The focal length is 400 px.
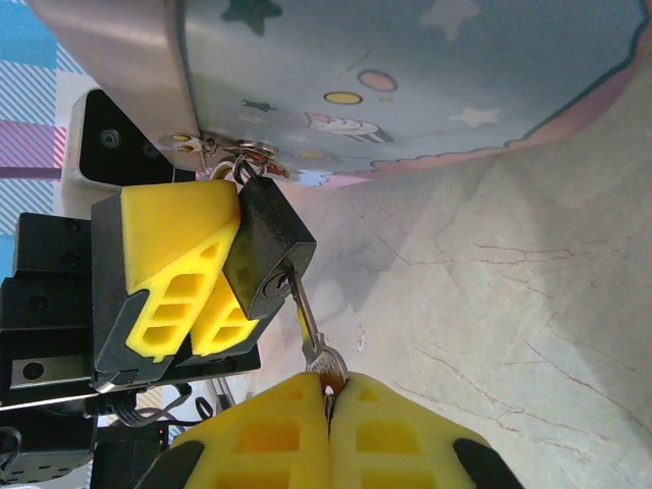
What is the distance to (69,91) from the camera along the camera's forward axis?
2.019 feet

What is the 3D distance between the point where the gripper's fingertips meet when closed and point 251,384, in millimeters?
334

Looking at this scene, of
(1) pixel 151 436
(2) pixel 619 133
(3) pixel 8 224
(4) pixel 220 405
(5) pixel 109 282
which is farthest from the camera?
(3) pixel 8 224

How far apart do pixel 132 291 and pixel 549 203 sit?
0.357 feet

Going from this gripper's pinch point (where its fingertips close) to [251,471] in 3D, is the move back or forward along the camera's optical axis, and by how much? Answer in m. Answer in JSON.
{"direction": "back", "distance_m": 0.035}

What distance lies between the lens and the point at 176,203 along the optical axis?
0.337ft

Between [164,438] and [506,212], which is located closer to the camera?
[506,212]

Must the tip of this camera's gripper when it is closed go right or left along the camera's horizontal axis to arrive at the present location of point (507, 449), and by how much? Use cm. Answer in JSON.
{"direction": "right", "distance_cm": 4.9}

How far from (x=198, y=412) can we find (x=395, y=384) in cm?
40.4

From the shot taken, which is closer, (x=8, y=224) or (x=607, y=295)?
(x=607, y=295)

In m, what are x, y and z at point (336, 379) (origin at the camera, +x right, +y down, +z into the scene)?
(0.002, 0.029, 0.086)

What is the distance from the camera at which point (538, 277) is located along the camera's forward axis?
10.3 cm

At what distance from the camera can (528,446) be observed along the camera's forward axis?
0.10 meters

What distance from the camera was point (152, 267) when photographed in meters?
0.10

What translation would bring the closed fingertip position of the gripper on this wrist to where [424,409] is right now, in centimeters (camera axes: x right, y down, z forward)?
(1.7, -0.5, -2.0)

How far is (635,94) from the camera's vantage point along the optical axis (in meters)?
0.08

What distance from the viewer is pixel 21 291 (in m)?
0.13

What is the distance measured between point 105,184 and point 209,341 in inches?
3.15

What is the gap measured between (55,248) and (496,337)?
0.15 m

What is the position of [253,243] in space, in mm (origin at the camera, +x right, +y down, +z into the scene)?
(-20, 0, 106)

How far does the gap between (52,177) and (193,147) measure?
63.6cm

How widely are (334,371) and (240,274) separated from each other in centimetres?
3.9

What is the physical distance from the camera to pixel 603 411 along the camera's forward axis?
3.42 inches

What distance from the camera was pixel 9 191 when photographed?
59.7 cm

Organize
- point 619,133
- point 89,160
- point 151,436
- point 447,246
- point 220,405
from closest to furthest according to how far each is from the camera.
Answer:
point 619,133, point 447,246, point 89,160, point 151,436, point 220,405

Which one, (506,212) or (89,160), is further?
(89,160)

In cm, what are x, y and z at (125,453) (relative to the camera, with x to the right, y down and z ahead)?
(-19.6, 20.4, 38.2)
